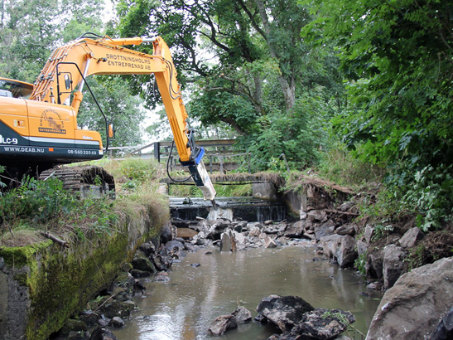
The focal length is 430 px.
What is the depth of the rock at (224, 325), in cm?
453.1
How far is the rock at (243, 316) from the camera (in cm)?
483.2
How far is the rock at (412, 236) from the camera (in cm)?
518.0
